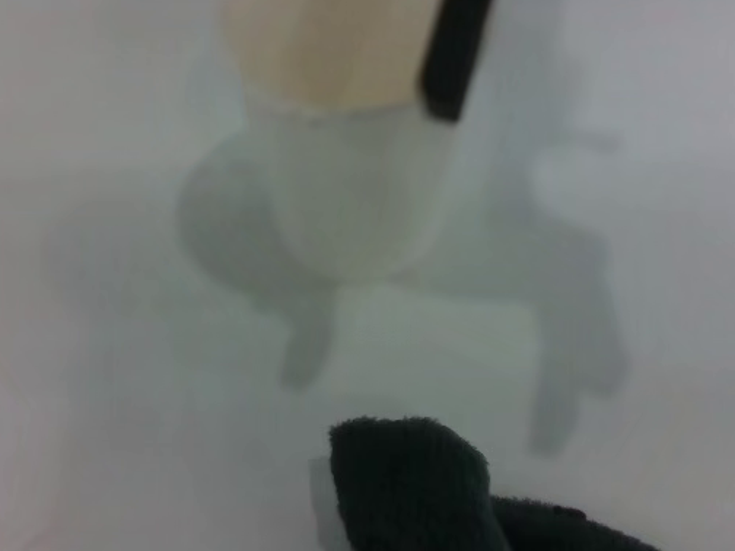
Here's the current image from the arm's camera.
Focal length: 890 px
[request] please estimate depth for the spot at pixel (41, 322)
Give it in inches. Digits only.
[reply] 10.4
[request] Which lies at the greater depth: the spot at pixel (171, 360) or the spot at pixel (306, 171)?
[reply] spot at pixel (171, 360)
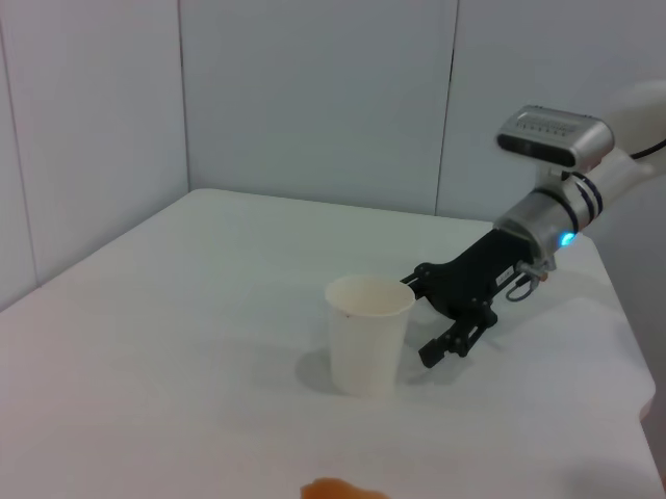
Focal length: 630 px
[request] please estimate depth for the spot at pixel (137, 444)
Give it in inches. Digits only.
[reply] 17.3
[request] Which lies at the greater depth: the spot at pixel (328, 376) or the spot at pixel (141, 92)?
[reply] spot at pixel (141, 92)
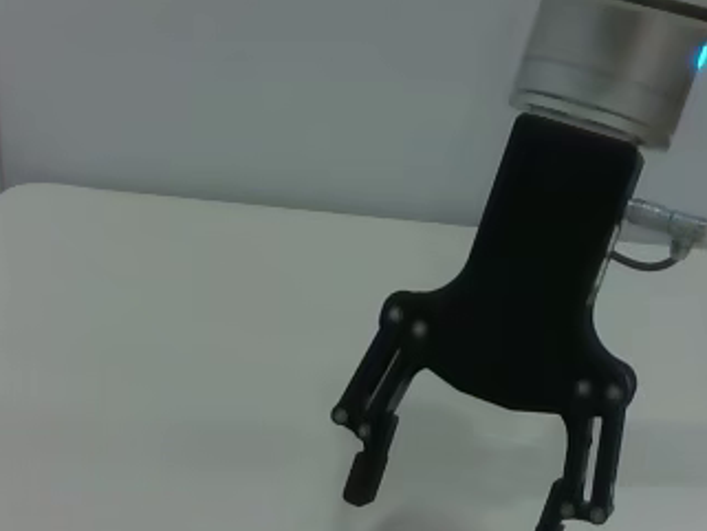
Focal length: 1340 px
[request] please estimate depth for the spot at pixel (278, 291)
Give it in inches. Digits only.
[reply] 32.3
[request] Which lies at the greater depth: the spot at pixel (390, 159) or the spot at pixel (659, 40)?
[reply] spot at pixel (390, 159)
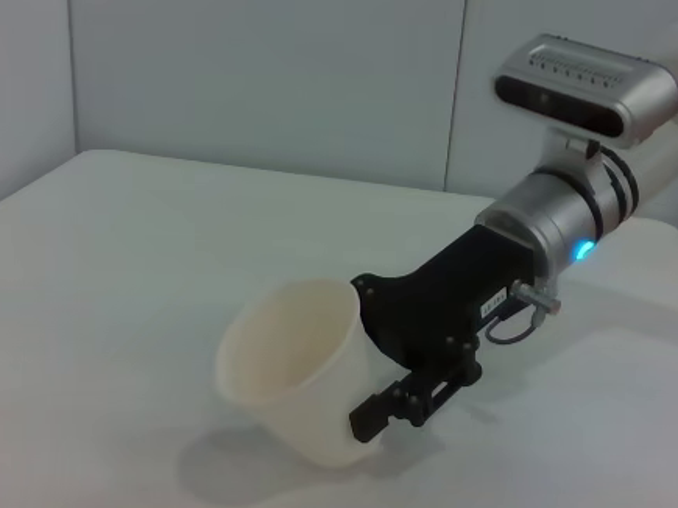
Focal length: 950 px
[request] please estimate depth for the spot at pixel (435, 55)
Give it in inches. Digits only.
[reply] 34.6
